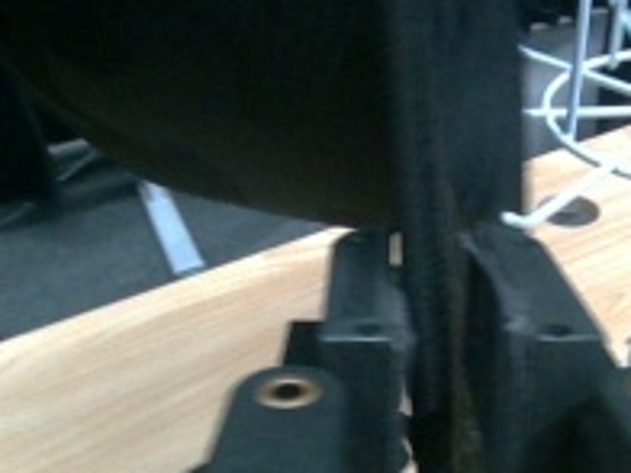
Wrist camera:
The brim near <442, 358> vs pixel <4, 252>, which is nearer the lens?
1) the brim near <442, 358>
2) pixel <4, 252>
1) the brim near <442, 358>

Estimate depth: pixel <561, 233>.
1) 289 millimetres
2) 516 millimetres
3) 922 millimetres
2) 516 millimetres

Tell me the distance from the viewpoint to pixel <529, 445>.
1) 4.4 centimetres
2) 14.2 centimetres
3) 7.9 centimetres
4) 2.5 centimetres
3) 7.9 centimetres

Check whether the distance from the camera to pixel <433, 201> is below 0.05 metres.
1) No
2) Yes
1) No

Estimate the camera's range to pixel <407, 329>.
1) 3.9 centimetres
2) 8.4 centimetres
2) 8.4 centimetres

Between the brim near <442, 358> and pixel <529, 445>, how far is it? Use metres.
0.015 metres

